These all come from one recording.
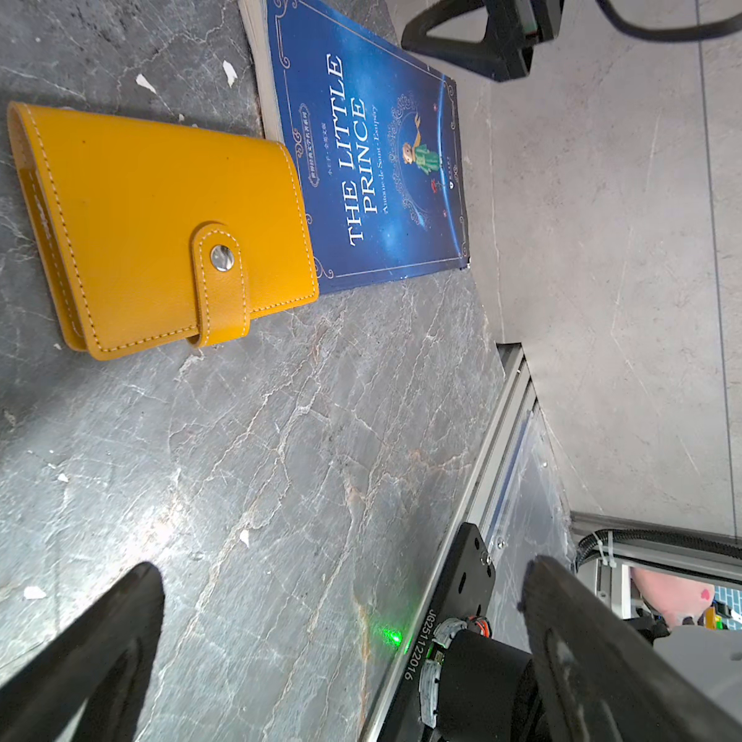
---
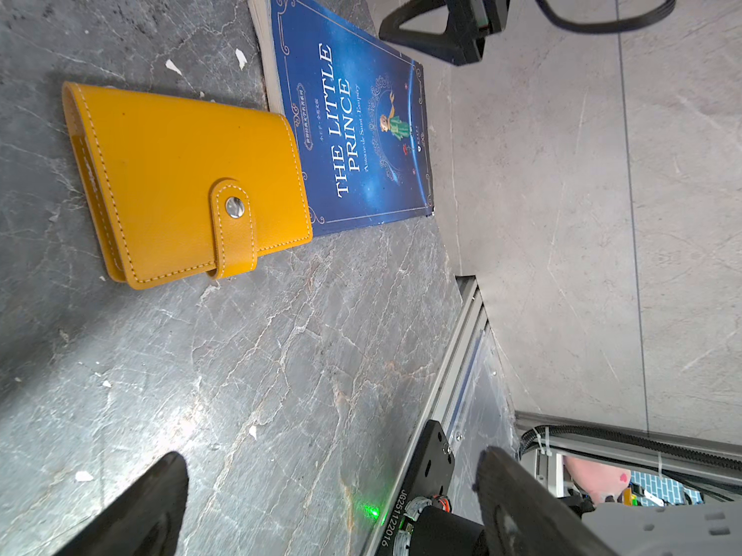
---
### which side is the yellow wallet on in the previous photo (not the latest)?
Left

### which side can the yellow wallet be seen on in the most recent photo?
Left

